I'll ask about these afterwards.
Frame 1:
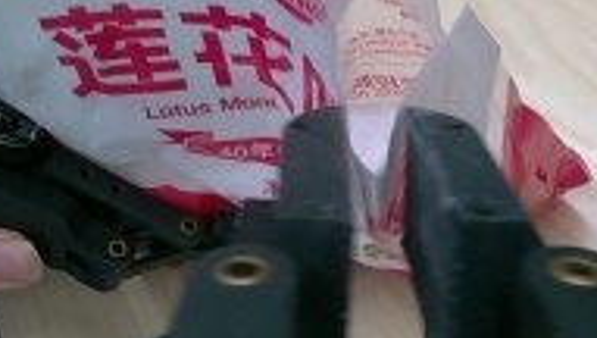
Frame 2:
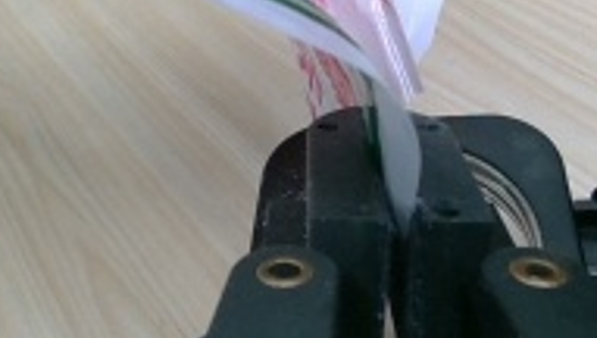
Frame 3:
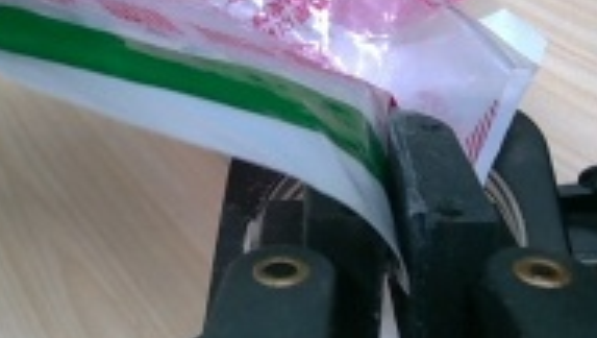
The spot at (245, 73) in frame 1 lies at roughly 144 millimeters from the camera.
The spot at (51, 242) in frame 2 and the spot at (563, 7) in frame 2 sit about 248 millimeters from each other.
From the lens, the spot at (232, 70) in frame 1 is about 144 millimeters away.
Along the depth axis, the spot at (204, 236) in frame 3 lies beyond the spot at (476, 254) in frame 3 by 175 millimeters.
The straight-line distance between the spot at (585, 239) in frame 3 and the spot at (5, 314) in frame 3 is 202 millimeters.
